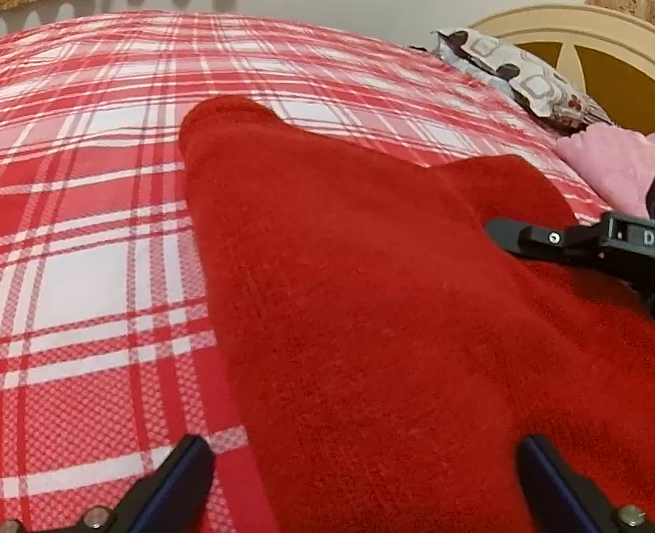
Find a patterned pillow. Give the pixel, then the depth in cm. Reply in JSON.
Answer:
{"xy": [517, 79], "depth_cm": 80.1}

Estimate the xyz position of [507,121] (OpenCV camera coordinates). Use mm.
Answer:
(331, -292, 609)

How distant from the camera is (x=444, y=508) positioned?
74mm

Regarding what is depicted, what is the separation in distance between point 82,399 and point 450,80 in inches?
35.70

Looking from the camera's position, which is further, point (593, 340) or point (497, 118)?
point (497, 118)

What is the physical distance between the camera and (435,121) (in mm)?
418

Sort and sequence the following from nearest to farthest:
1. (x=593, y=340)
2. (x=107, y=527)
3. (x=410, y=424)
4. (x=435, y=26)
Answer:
(x=107, y=527)
(x=410, y=424)
(x=593, y=340)
(x=435, y=26)

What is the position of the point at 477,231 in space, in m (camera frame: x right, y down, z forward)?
(0.077, -0.020, 0.181)

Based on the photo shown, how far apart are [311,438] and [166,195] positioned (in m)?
0.155

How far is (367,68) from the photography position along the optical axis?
0.565 meters

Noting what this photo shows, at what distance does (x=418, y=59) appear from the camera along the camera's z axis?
90.3 cm

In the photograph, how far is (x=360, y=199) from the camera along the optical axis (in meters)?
0.158

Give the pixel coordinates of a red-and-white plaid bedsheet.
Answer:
(42, 260)

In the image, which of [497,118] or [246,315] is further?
[497,118]

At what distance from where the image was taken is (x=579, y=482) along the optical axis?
0.220 feet

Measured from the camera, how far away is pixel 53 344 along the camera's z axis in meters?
0.111

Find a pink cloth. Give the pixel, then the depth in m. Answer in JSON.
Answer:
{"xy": [613, 164], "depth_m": 0.518}

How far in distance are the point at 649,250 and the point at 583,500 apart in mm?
111

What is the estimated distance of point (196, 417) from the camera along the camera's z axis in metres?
0.110

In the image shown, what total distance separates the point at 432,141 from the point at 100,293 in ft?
1.086

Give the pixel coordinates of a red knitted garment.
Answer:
(403, 344)
